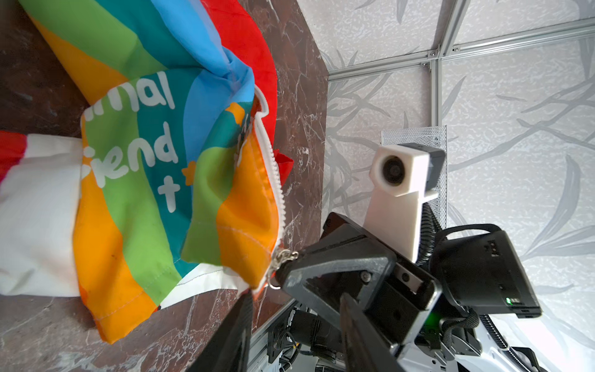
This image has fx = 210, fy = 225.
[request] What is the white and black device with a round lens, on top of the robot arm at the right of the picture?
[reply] It is a camera mounted on the robot arm.
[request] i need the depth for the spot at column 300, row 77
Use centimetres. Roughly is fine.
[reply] 55 centimetres
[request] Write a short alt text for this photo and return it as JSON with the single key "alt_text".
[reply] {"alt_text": "A black robot gripper beside the zipped edge of a colorful striped fabric item on a dark marbled surface"}
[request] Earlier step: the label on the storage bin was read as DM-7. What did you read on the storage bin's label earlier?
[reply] The storage bin's label read DM-7.
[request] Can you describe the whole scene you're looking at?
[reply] A multicolored fabric item with white lettering and a zipper lies on a dark, marbled surface. Another robot arm with a black gripper and a camera mounted on it reaches in from the right, with its tip at the zipper. Behind it are a metal frame and a pale wall with a leaf pattern.
